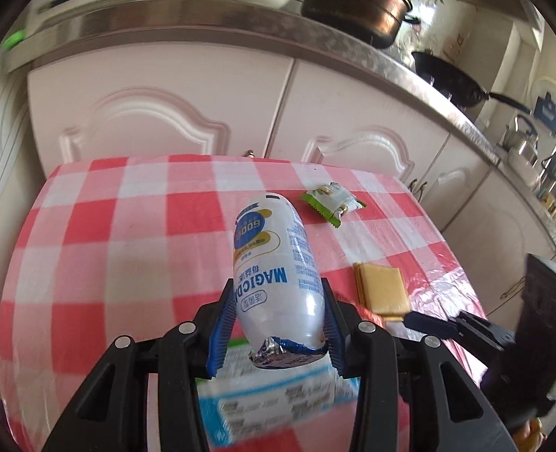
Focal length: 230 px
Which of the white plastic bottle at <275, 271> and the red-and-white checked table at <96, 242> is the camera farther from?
The red-and-white checked table.

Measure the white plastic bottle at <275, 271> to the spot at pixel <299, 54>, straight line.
27.4 cm.

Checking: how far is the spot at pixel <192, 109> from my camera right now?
25.4 cm.

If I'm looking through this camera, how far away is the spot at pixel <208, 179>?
24.4 cm.

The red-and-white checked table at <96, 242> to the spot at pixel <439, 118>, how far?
57.5 cm.

